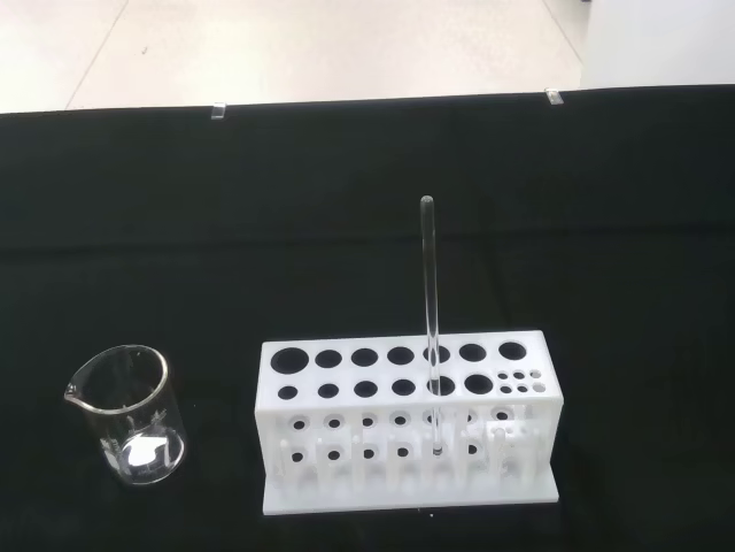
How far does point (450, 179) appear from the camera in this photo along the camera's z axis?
0.901 m

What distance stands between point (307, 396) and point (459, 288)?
0.274m

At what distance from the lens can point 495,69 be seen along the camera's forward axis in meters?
2.772

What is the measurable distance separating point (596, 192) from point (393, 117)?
31.7 cm

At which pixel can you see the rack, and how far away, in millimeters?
(409,431), 549 millimeters

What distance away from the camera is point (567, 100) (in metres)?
1.054

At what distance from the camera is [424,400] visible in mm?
516

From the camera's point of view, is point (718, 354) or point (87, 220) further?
point (87, 220)

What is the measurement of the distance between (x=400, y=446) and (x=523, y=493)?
10.2 centimetres

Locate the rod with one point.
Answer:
(431, 288)

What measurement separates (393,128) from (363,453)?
58.1 centimetres

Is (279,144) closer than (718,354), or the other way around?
(718,354)

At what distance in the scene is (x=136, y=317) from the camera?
717mm

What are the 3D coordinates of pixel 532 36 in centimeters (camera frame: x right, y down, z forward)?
(68.4, -102.1, 299.8)

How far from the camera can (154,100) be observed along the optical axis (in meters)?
2.629

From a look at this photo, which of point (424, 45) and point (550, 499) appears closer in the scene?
point (550, 499)

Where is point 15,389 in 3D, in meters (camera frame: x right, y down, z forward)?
(-0.325, 0.103, 0.649)

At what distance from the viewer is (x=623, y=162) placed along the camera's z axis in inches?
36.31

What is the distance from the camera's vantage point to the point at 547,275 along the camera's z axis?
758 millimetres
